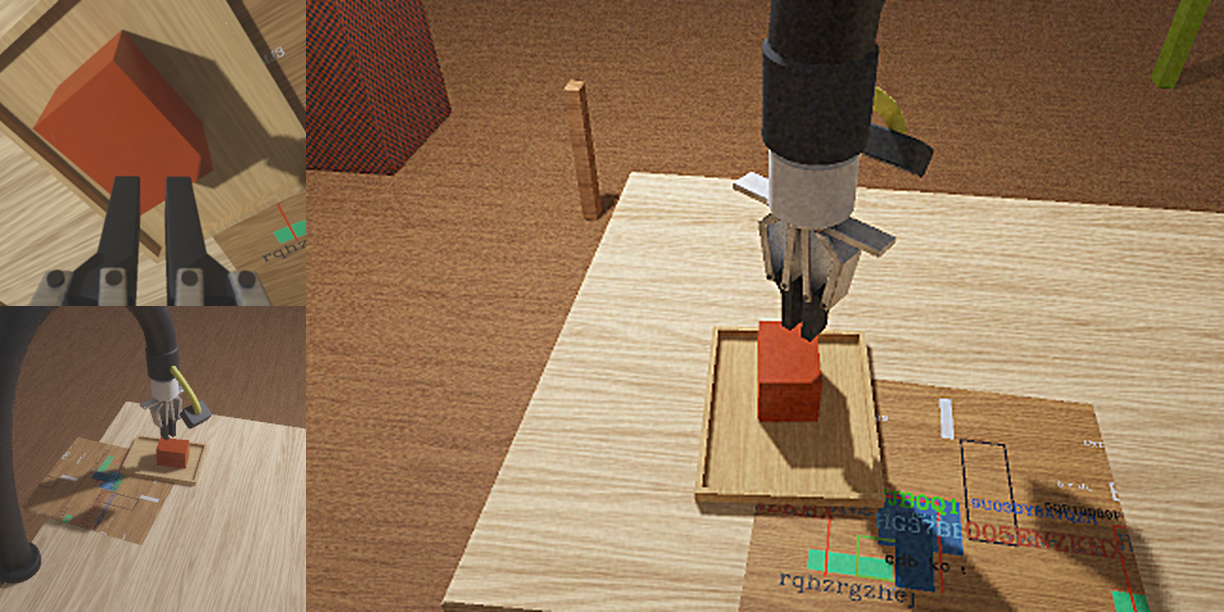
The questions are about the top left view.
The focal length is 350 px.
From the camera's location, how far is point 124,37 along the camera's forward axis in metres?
0.17

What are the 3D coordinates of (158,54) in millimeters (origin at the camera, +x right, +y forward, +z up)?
(3, 186, 52)

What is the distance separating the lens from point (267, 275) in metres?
0.29

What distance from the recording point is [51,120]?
15.5 centimetres

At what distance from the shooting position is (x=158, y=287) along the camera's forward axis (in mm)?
304

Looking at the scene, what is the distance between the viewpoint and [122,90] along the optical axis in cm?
14.7

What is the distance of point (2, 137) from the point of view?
0.22m

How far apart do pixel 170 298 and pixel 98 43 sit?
13.7 cm

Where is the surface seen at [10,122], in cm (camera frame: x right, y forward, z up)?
(-8.4, 20.7, 1.8)

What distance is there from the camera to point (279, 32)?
0.18 m

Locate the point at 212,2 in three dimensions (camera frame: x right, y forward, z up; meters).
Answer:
(0.029, 0.172, 0.074)

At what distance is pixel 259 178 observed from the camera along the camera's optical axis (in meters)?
0.23

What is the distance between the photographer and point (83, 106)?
0.15 m
